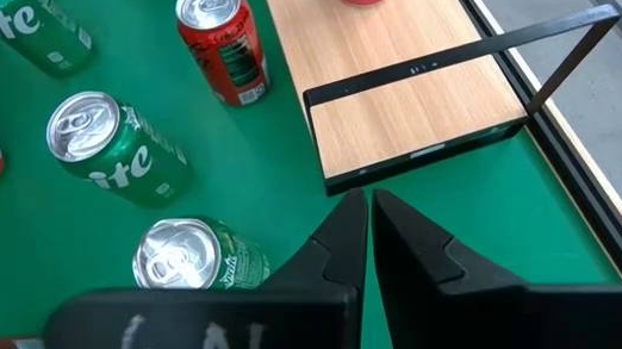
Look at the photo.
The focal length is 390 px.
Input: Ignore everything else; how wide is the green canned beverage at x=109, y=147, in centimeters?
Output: 6.1 centimeters
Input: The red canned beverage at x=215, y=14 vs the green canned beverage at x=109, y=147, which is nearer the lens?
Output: the green canned beverage
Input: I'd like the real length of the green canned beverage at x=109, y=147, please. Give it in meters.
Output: 0.129 meters
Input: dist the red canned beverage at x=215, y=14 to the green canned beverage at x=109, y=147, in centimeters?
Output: 13.2 centimeters
